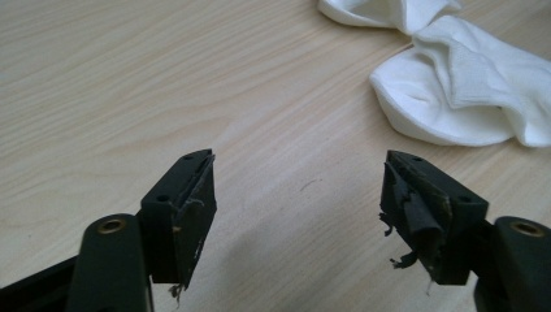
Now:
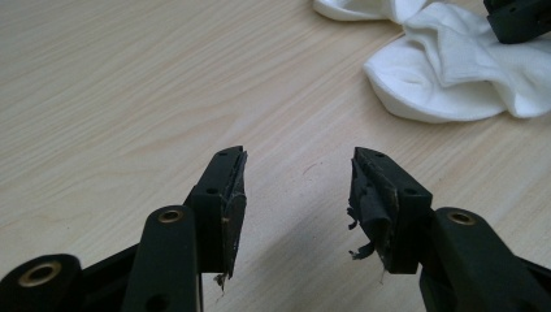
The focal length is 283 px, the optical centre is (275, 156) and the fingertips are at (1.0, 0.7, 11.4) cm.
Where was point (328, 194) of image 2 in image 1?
[328, 215]
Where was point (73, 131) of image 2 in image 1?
[43, 122]
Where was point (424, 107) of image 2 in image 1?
[431, 127]
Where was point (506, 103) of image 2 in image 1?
[515, 130]
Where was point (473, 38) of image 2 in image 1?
[486, 57]
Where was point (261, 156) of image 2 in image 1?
[256, 166]
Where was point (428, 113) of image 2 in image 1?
[434, 134]
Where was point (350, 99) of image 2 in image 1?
[353, 111]
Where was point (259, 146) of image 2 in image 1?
[254, 155]
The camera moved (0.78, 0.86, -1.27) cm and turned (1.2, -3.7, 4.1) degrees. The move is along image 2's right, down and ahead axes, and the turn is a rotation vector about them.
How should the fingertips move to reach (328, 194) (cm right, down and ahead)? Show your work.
Match in image 1: (328, 215)
Lens distortion: small
Without the rotation = (328, 215) rotated by (-1.2, 3.7, -4.1) degrees = (352, 217)
Disparity in x = 352 - 328 = 24 px
Pixels from centre = 352 - 275 = 77 px
Depth = (focal length * move right - pixels from centre * move ahead) / disparity = (283 * 0.78 - 77 * (-1.27)) / 24 = (220.74 - (-97.79)) / 24 = 318.53 / 24 = 13.3 cm
Right of the camera = (x - centre x) * depth / focal length = (328 - 275) * 13.3 / 283 = 2.5 cm
Down from the camera = (y - centre y) * depth / focal length = (194 - 156) * 13.3 / 283 = 1.8 cm
From the fingertips = (right, down, depth) - fingertips = (2.5, 1.8, 13.3) - (1.0, 0.7, 11.4) = (1.5, 1.1, 1.9) cm
Would the fingertips close on that exact spot? no
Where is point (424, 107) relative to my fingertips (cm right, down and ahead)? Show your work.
Match in image 1: (431, 127)
Lens distortion: small
Without the rotation = (431, 127) rotated by (-1.2, 3.7, -4.1) degrees = (453, 120)
Disparity in x = 453 - 424 = 29 px
Pixels from centre = 453 - 275 = 178 px
Depth = (focal length * move right - pixels from centre * move ahead) / disparity = (283 * 0.78 - 178 * (-1.27)) / 29 = (220.74 - (-226.06)) / 29 = 446.8 / 29 = 15.4 cm
Right of the camera = (x - centre x) * depth / focal length = (424 - 275) * 15.4 / 283 = 8.1 cm
Down from the camera = (y - centre y) * depth / focal length = (107 - 156) * 15.4 / 283 = -2.7 cm
From the fingertips = (right, down, depth) - fingertips = (8.1, -2.7, 15.4) - (1.0, 0.7, 11.4) = (7.1, -3.4, 4.0) cm
Would the fingertips close on that exact spot? no
